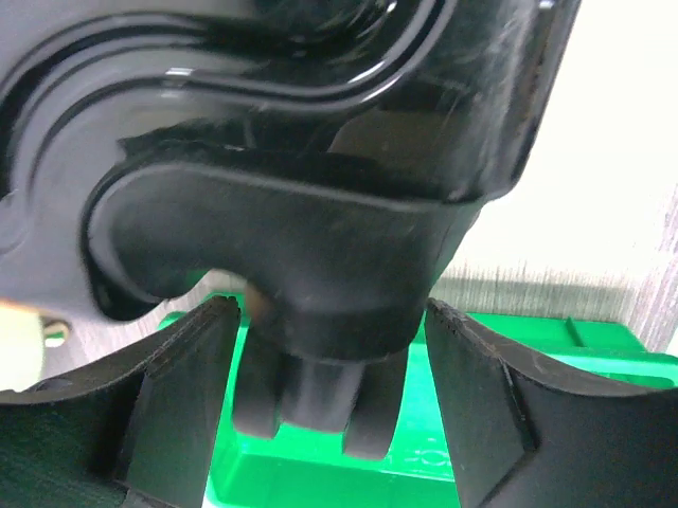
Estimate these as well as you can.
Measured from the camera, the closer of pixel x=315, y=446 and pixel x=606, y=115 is pixel x=606, y=115.
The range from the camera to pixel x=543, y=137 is twenty-six centimetres.
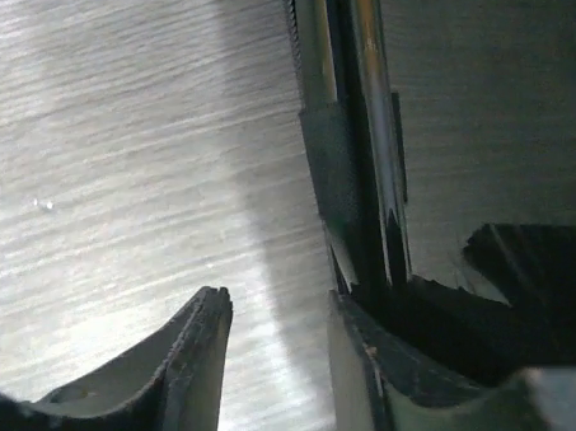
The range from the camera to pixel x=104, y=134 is twenty-four centimetres.
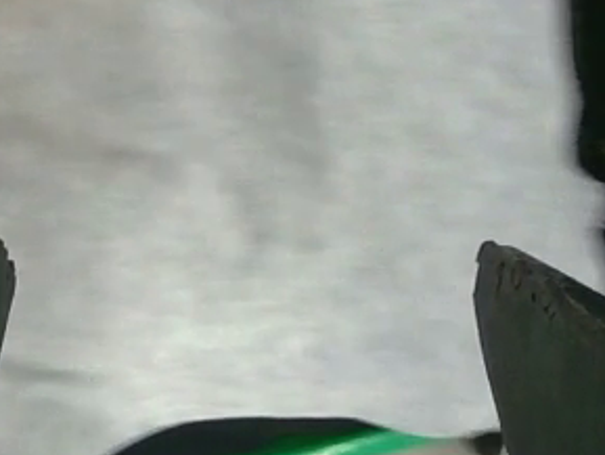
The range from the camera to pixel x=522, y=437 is thirteen centimetres.
